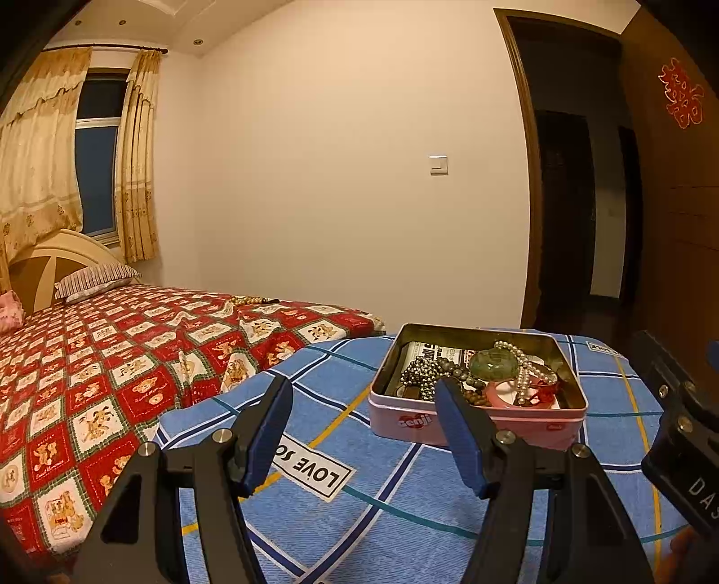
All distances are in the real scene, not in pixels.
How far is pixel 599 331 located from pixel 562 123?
2.117 m

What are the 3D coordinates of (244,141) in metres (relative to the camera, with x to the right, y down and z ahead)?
(-0.824, -1.173, 1.541)

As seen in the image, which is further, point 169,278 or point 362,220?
point 169,278

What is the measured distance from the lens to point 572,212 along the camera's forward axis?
6.809 feet

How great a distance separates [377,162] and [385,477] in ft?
4.639

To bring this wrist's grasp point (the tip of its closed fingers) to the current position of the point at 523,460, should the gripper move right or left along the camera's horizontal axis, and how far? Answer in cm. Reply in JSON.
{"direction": "right", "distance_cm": 4.7}

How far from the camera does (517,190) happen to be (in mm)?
1059

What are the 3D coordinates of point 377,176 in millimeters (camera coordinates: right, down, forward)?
(77, -687, 1311)

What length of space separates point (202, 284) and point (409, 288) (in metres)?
1.802

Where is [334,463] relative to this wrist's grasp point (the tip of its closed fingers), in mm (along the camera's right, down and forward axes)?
(-23, 92, 72)

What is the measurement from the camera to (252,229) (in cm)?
173.8

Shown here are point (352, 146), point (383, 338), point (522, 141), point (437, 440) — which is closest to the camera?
point (437, 440)

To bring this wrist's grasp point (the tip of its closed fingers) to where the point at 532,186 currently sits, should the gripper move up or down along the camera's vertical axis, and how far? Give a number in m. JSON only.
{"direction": "up", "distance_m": 0.609}

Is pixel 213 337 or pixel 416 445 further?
pixel 213 337

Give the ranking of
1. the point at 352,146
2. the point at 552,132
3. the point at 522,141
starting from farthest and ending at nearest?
1. the point at 552,132
2. the point at 352,146
3. the point at 522,141

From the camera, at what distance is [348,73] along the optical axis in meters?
1.145

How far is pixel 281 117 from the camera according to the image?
138.4cm

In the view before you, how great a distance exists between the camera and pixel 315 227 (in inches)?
60.68

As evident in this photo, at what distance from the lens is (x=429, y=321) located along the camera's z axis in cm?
145.4

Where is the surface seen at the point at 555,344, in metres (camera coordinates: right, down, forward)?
(0.233, 0.042, 0.274)

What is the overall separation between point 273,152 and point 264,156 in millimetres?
79

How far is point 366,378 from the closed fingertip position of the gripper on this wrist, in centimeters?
19.2

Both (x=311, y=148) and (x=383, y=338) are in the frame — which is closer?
(x=383, y=338)

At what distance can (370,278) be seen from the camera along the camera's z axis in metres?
1.509

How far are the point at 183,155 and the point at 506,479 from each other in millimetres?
2608

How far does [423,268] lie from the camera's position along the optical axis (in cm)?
137.7

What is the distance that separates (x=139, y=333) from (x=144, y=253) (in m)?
1.586
